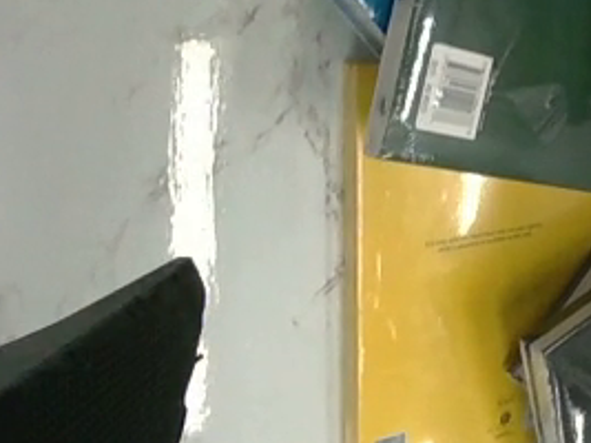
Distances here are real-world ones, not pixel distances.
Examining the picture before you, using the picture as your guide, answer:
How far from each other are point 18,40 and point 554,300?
28.4 cm

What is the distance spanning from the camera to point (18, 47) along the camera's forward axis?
13.21 inches

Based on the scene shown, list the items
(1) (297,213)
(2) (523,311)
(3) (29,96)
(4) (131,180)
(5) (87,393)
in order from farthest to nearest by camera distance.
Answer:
(2) (523,311) → (1) (297,213) → (4) (131,180) → (3) (29,96) → (5) (87,393)

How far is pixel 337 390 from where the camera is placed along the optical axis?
1.410 feet

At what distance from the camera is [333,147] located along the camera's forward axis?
1.291 feet

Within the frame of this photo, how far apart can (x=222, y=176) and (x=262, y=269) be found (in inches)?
1.87

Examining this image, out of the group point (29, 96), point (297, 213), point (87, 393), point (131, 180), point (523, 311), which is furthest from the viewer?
point (523, 311)

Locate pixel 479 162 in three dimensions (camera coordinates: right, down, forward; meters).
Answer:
(0.077, -0.025, 0.359)

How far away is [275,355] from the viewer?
411 millimetres

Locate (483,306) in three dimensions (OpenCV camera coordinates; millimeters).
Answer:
(95, 43, 432)

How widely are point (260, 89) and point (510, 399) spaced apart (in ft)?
0.70

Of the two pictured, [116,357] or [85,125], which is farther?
[85,125]

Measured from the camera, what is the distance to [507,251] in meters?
0.43

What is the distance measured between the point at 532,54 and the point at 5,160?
0.21m

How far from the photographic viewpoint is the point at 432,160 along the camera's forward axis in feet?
1.15

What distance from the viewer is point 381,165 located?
1.278ft

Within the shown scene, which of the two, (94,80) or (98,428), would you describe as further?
(94,80)

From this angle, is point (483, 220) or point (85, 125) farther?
point (483, 220)

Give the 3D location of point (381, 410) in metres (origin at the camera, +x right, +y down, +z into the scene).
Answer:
(0.043, 0.091, 0.426)

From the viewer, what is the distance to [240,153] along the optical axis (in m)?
0.38

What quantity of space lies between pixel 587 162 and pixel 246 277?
16.4cm

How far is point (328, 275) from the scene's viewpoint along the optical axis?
41.0 cm

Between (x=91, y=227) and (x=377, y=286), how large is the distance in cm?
12.7
